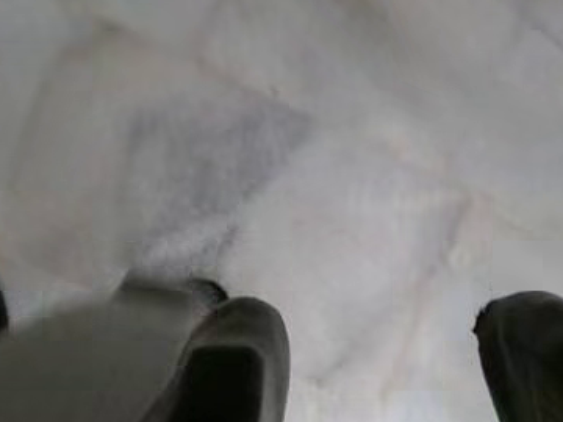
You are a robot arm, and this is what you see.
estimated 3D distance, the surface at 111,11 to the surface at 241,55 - 5.3 in
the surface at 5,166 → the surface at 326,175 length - 12.6 in
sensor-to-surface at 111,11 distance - 25.6 in
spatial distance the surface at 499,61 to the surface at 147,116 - 14.6 in
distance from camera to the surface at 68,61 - 25.4 in
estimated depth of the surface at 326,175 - 25.9 in
